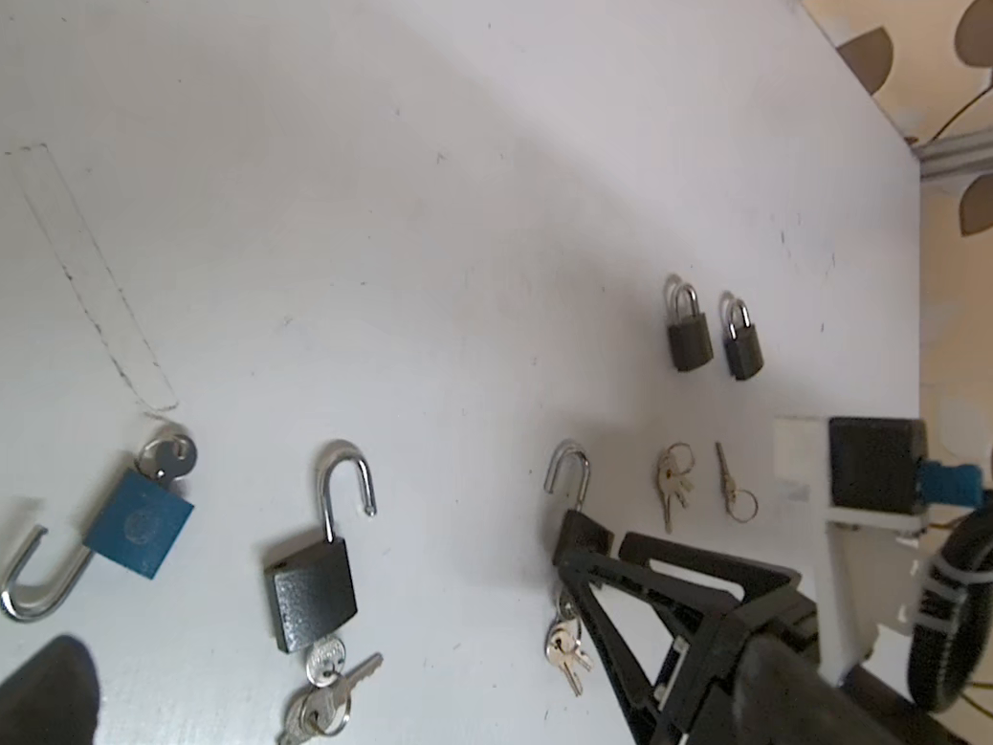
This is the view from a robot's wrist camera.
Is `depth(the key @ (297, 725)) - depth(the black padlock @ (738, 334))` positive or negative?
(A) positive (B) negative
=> B
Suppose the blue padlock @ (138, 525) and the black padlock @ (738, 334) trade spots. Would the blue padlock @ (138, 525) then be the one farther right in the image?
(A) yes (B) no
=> A
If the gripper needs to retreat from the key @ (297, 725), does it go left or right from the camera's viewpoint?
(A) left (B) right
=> B
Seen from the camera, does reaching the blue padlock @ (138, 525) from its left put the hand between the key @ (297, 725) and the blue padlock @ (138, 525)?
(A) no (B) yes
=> A
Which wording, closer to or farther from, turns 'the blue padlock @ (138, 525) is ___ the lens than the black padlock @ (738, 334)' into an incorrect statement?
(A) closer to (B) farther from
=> B
